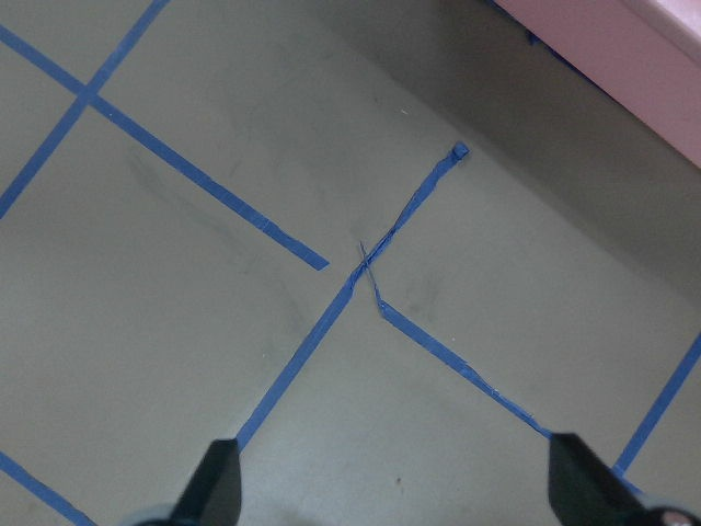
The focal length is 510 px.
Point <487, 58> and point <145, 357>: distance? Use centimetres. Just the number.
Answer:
33.4
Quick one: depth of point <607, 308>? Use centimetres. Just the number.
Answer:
37.6
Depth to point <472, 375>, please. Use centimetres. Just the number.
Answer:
36.9
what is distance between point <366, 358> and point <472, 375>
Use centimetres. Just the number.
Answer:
7.8
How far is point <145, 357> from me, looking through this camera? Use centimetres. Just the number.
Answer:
36.1
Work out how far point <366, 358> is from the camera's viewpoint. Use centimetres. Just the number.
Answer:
36.7
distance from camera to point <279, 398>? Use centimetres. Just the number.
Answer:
36.3
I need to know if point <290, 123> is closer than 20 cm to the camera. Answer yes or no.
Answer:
no
